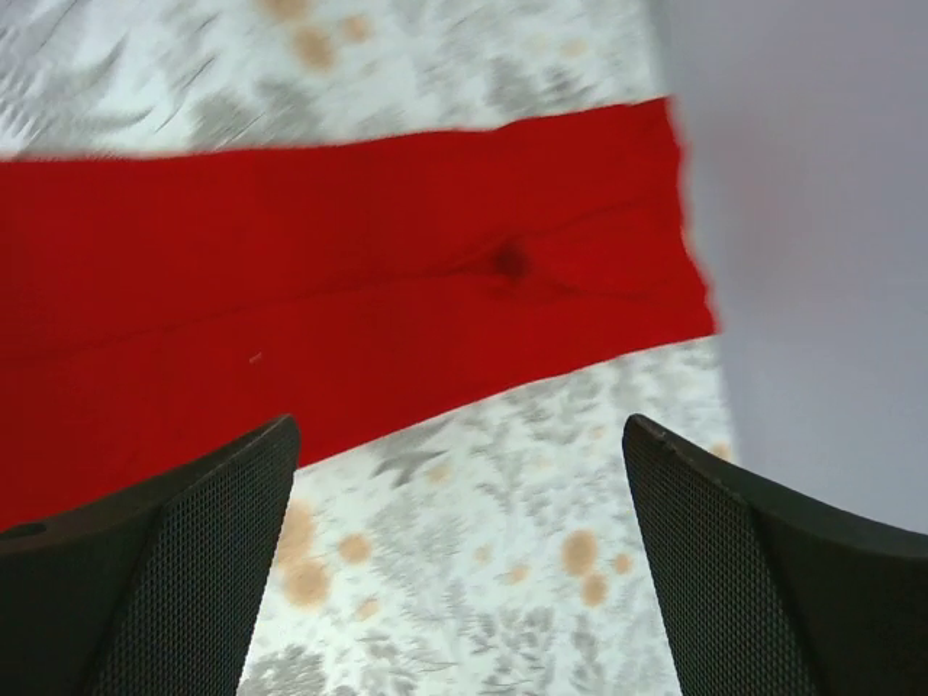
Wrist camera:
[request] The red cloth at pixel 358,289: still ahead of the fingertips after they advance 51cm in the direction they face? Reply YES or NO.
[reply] NO
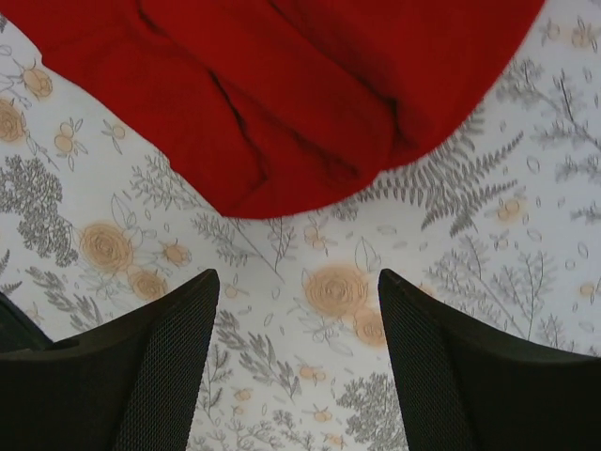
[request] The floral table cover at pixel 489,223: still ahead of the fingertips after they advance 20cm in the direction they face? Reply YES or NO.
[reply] NO
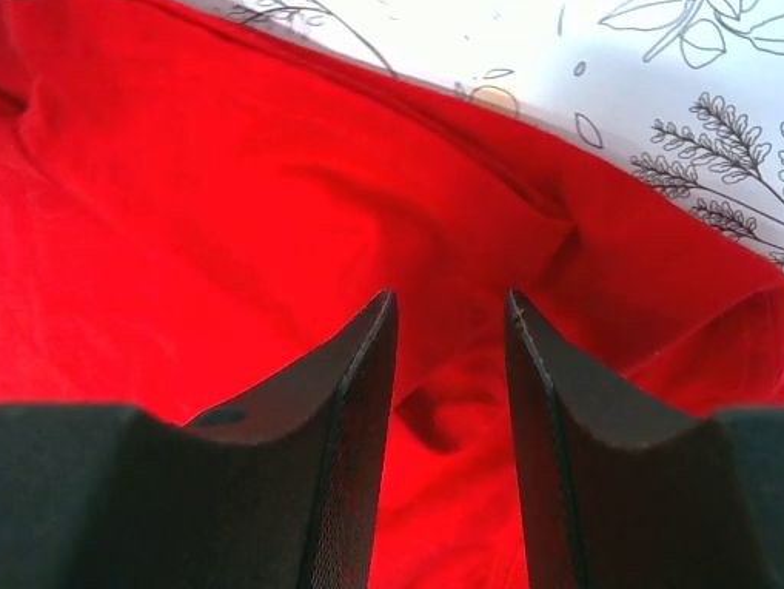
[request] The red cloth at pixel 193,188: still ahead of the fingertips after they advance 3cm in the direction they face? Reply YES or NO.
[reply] YES
